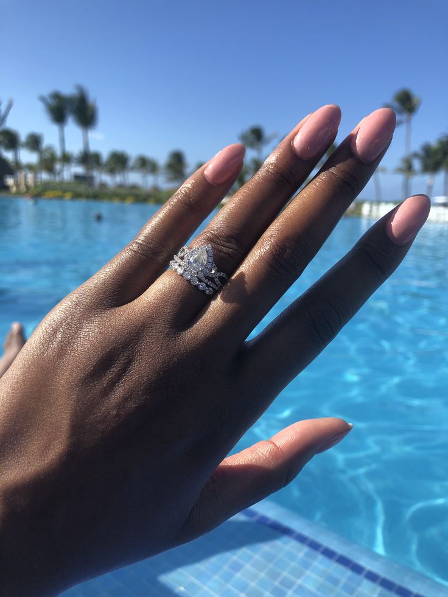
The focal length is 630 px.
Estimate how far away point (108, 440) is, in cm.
21.0
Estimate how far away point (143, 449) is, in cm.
21.2
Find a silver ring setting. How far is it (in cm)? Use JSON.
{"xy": [198, 268], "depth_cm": 21.9}
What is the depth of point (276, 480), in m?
0.25
